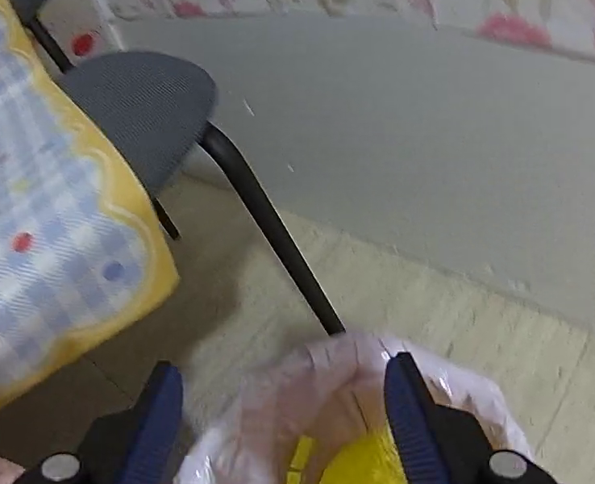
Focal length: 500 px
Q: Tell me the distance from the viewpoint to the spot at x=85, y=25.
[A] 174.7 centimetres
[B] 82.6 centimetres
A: B
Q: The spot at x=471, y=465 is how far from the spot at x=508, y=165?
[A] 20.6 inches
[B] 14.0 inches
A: A
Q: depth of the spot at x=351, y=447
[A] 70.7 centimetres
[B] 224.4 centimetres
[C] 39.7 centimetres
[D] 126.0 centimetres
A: C
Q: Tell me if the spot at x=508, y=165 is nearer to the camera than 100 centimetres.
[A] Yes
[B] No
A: A
